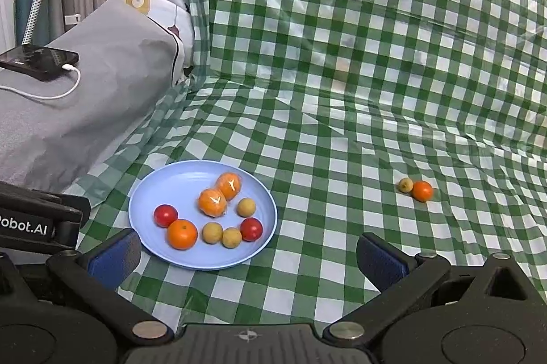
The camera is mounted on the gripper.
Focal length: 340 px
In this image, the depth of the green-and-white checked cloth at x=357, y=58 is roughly twenty-nine inches.
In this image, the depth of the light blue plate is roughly nineteen inches.
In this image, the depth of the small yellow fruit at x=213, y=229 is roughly sixteen inches.
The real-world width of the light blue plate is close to eight inches.
